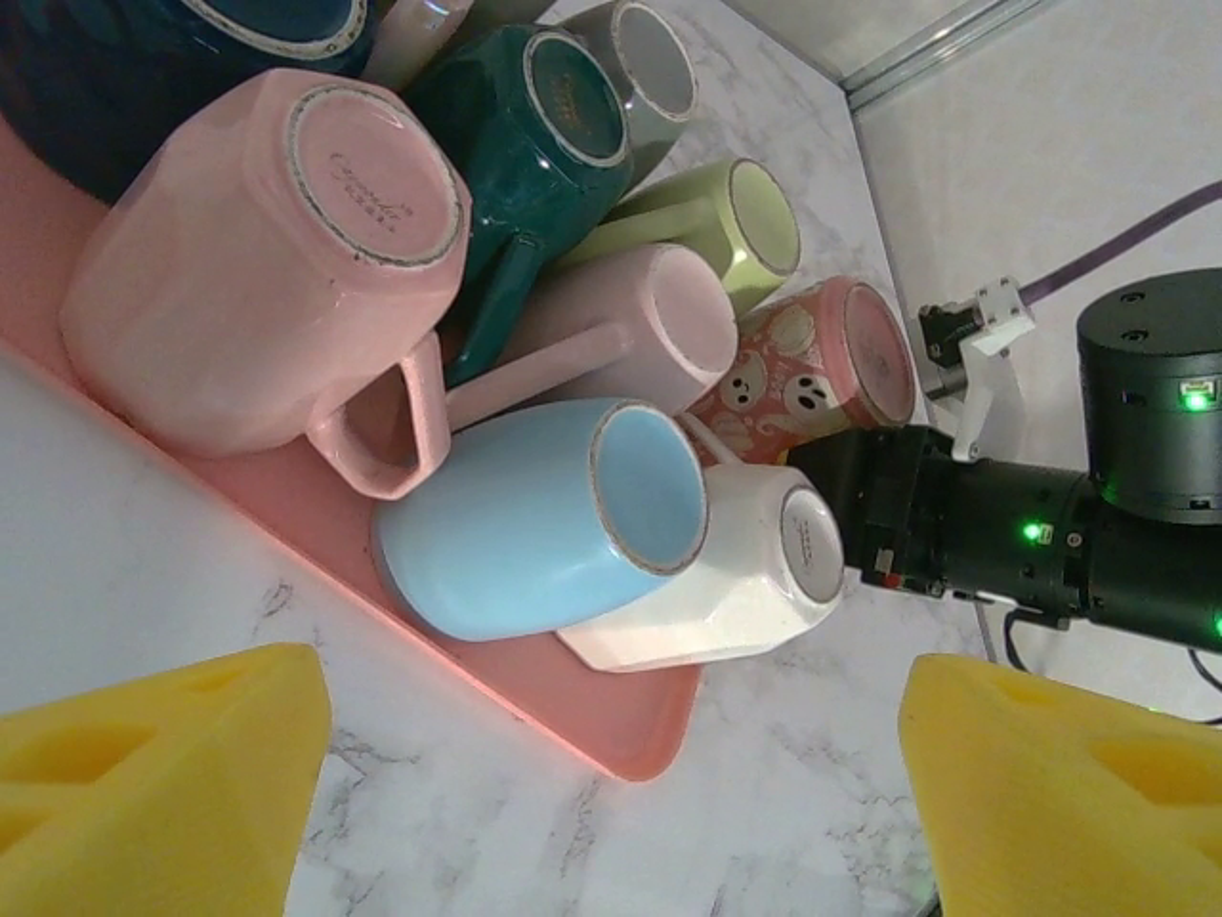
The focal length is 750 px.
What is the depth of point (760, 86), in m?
0.632
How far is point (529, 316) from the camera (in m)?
0.288
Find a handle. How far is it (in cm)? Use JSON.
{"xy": [371, 476], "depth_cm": 25.9}
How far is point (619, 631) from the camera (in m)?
0.308
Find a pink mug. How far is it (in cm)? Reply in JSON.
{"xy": [273, 266], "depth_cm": 16.6}
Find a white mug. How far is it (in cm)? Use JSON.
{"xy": [766, 577], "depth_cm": 26.6}
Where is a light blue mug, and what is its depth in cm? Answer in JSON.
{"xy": [566, 507], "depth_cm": 22.1}
